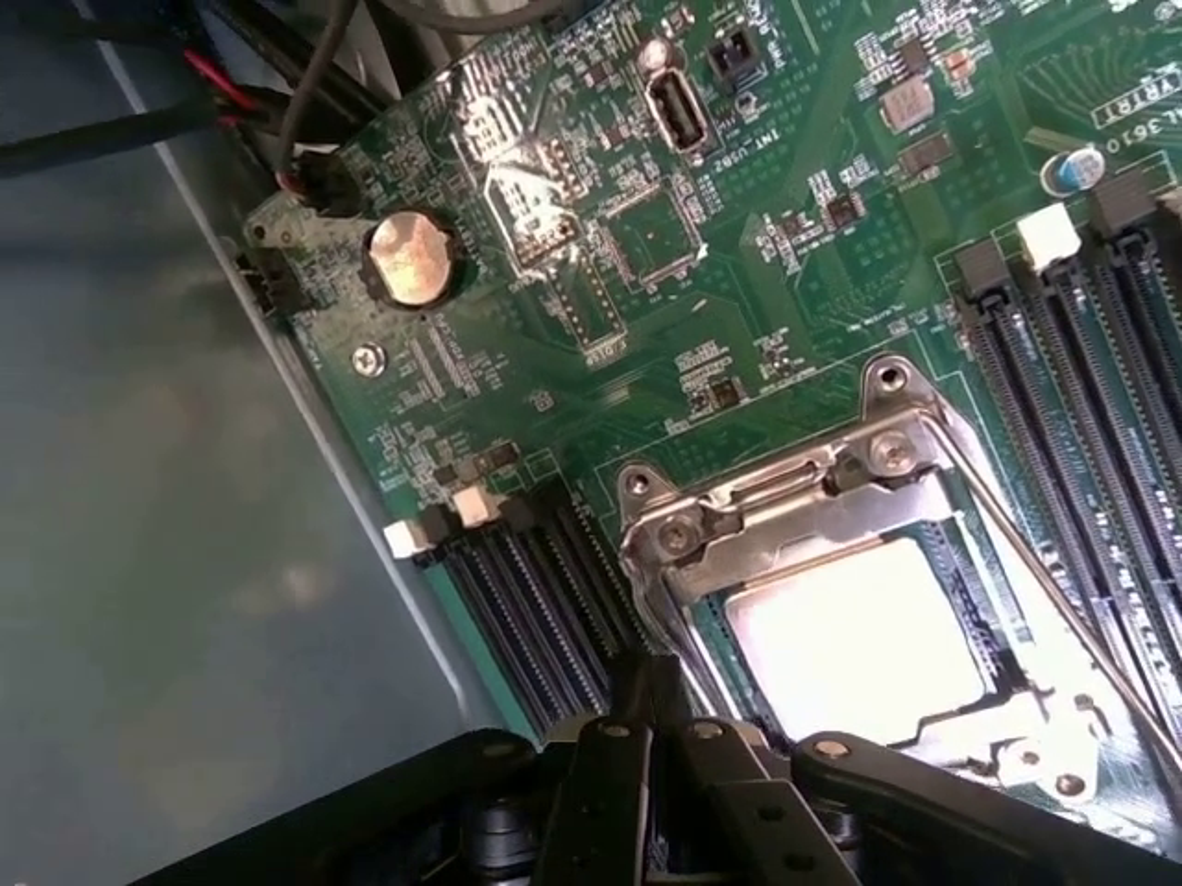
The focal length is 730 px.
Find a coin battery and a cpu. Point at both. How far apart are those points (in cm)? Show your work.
Coin battery: pixel (409, 255), depth: about 15.8 cm
Cpu: pixel (857, 637), depth: about 14.8 cm
Difference across the image: about 12.4 cm
Depth difference = 15.8 - 14.8 = 1.0 cm
Total distance = sqrt(difference across the image^2 + depth difference^2) = sqrt(12.4^2 + 1.0^2) = 12.4 cm
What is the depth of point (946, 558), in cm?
14.2
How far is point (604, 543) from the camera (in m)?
0.168
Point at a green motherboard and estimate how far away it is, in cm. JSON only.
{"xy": [612, 277], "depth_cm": 15.1}
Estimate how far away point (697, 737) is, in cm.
10.7
